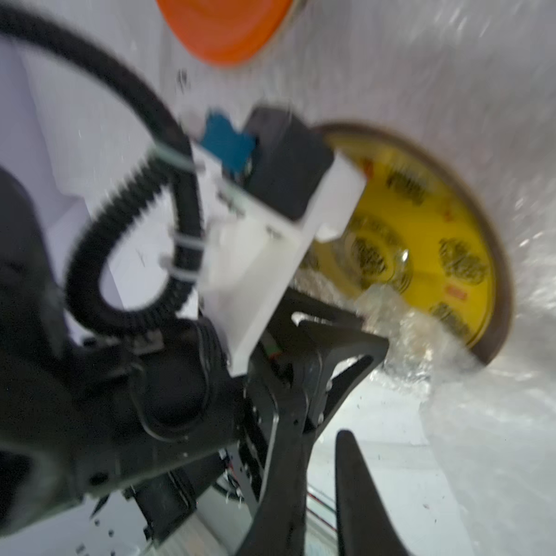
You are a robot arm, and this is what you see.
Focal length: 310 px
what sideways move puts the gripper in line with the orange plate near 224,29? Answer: Looks like 6 cm to the left.
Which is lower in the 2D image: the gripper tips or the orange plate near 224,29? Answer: The gripper tips are lower in the 2D image.
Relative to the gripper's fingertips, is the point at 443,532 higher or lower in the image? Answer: The point at 443,532 is lower in the image.
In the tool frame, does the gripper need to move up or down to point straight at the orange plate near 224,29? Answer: Move the gripper up.
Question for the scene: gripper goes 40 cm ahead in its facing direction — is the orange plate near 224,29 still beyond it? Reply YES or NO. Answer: NO
